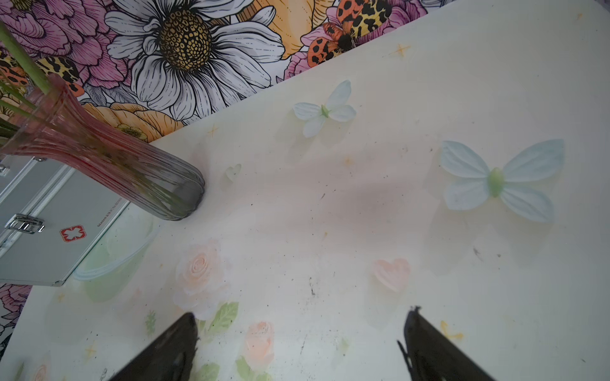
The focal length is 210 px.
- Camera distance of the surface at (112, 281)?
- 40.6 cm
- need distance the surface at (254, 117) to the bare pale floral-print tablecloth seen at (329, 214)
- 25.1 cm
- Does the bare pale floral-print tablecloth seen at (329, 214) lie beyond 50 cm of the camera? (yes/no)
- no
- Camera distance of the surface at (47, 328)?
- 43.4 cm
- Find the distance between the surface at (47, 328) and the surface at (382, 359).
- 64.4 cm
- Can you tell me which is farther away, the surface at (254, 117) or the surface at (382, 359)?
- the surface at (254, 117)
